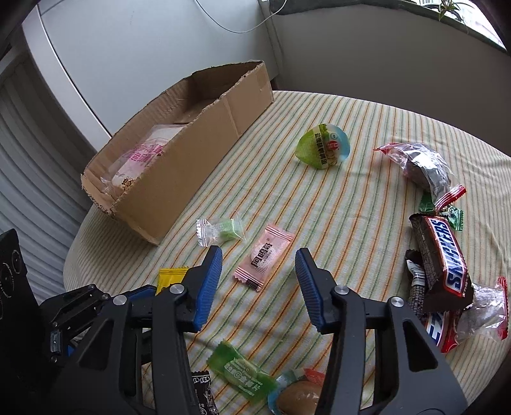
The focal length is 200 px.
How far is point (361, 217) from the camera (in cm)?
13.4
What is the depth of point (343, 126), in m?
0.194
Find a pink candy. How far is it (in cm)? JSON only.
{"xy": [263, 257], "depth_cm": 13.5}
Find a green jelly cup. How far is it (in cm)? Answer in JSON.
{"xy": [324, 149], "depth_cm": 16.3}
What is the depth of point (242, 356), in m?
0.096
